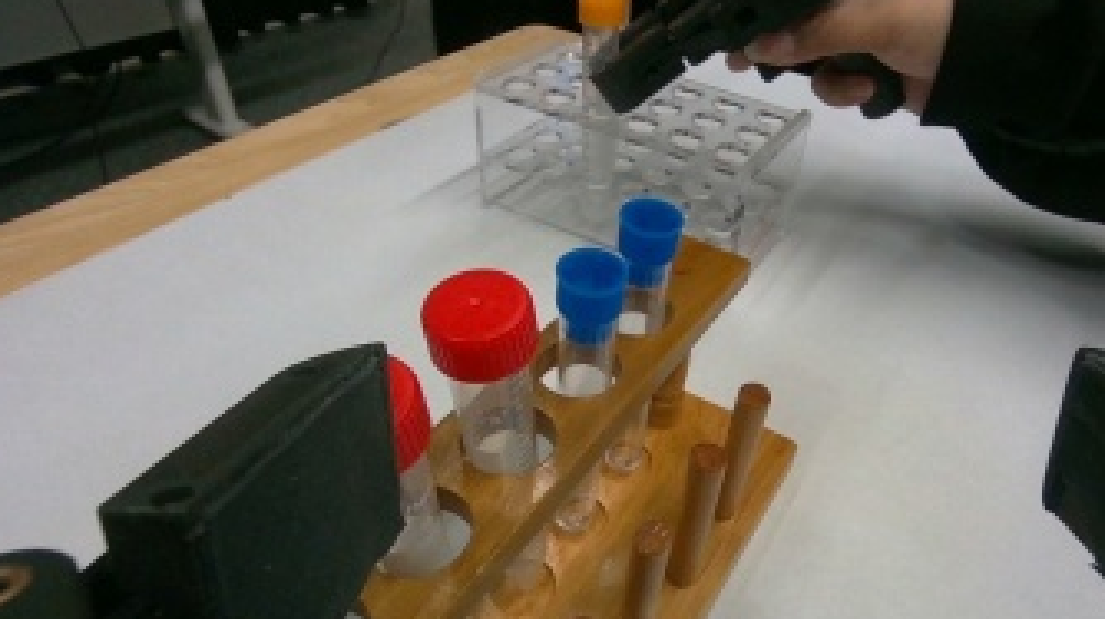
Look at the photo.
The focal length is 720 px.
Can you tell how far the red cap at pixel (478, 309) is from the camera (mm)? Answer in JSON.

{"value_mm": 132}

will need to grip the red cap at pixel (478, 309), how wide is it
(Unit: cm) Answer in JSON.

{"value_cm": 1.9}

